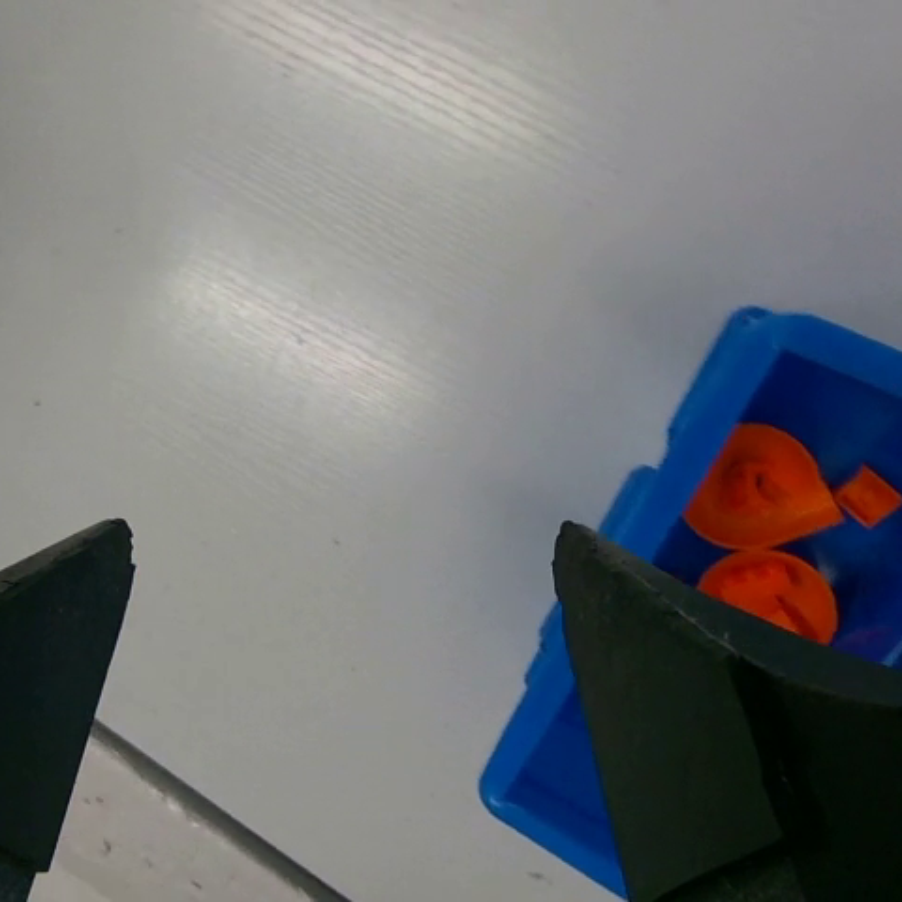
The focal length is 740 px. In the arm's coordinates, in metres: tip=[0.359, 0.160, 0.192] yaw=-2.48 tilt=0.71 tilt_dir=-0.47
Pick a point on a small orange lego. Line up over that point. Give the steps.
Small orange lego: pixel (867, 497)
Going straight down, the gripper lands at: (505, 394)
Error right in the image ≈ 0.133 m
Error up in the image ≈ -0.028 m
Image right, in the arm's axes = (cos(yaw), sin(yaw)) = (cos(-2.48), sin(-2.48)) = (-0.789, -0.614)
Image up, in the arm's axes = (-sin(yaw), cos(yaw)) = (0.614, -0.789)
Move = error right × image right + error up × image up = 0.133 × (-0.789, -0.614) + (-0.028) × (0.614, -0.789) = (-0.122, -0.060) m
Goal = tip + move = (0.359, 0.160) + (-0.122, -0.060) = (0.237, 0.100) m
Length of the move = √((-0.122)² + (-0.060)²) = 0.136 m
Lined up to begin with (within 0.02 m)? 0.136 ≥ 0.02, so no
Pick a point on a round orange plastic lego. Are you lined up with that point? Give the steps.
Round orange plastic lego: pixel (775, 587)
Going straight down, the gripper lands at: (505, 394)
Error right in the image ≈ 0.106 m
Error up in the image ≈ -0.062 m
Image right, in the arm's axes = (cos(yaw), sin(yaw)) = (cos(-2.48), sin(-2.48)) = (-0.789, -0.614)
Image up, in the arm's axes = (-sin(yaw), cos(yaw)) = (0.614, -0.789)
Move = error right × image right + error up × image up = 0.106 × (-0.789, -0.614) + (-0.062) × (0.614, -0.789) = (-0.122, -0.016) m
Goal = tip + move = (0.359, 0.160) + (-0.122, -0.016) = (0.237, 0.144) m
Length of the move = √((-0.122)² + (-0.016)²) = 0.123 m
Lined up (within 0.02 m)? 0.123 ≥ 0.02, so no
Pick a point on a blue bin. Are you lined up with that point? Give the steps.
Blue bin: pixel (850, 395)
Going straight down, the gripper lands at: (505, 394)
Error right in the image ≈ 0.124 m
Error up in the image ≈ 0.008 m
Image right, in the arm's axes = (cos(yaw), sin(yaw)) = (cos(-2.48), sin(-2.48)) = (-0.789, -0.614)
Image up, in the arm's axes = (-sin(yaw), cos(yaw)) = (0.614, -0.789)
Move = error right × image right + error up × image up = 0.124 × (-0.789, -0.614) + 0.008 × (0.614, -0.789) = (-0.093, -0.082) m
Goal = tip + move = (0.359, 0.160) + (-0.093, -0.082) = (0.266, 0.078) m
Length of the move = √((-0.093)² + (-0.082)²) = 0.124 m
Lined up (within 0.02 m)? 0.124 ≥ 0.02, so no
